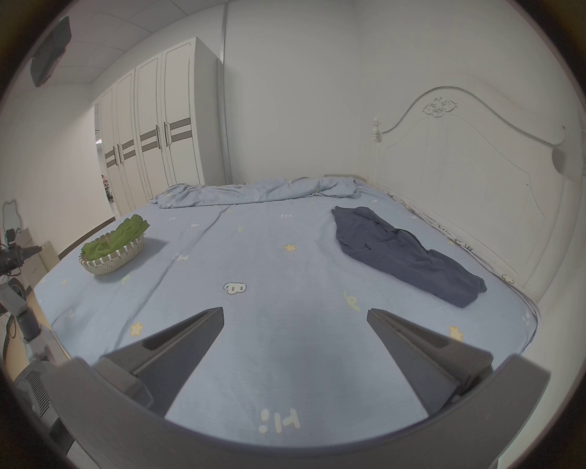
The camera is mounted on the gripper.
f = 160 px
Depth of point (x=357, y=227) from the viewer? 538 mm.
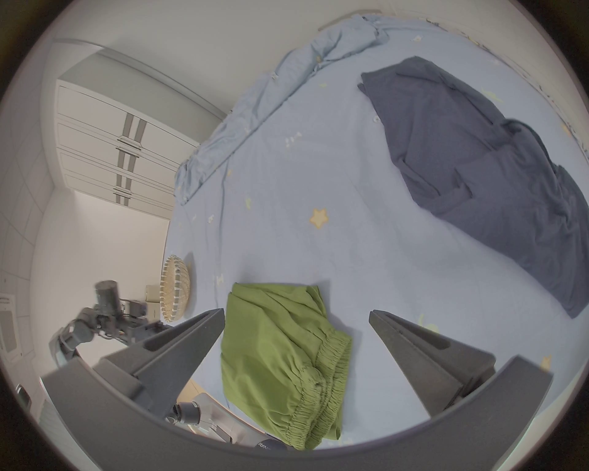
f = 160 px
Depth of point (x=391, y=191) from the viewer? 205 mm.
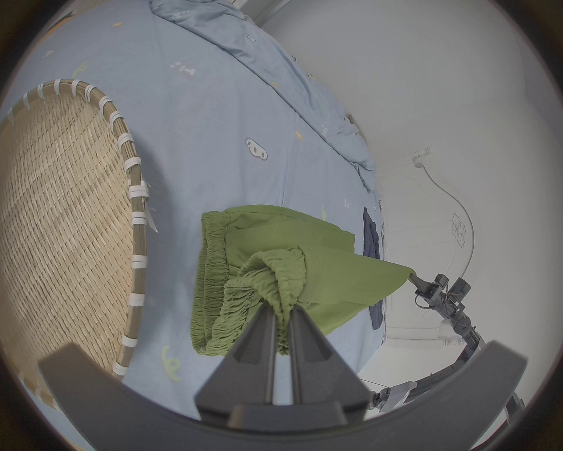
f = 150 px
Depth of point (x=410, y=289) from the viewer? 747 mm.
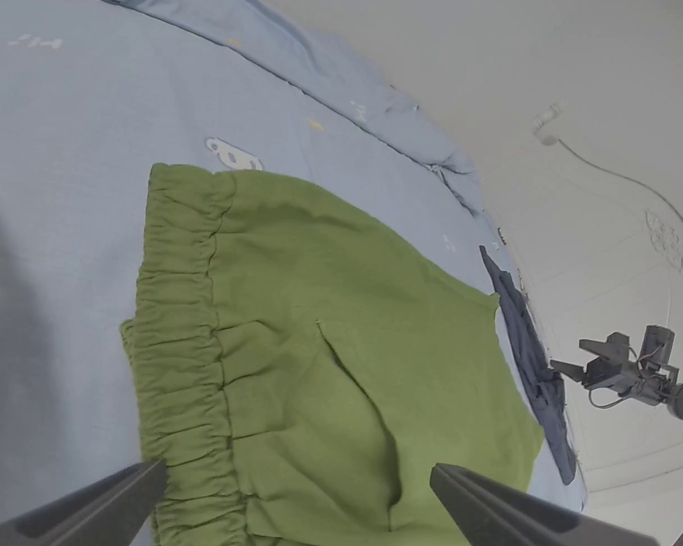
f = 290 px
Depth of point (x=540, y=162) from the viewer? 1089 mm.
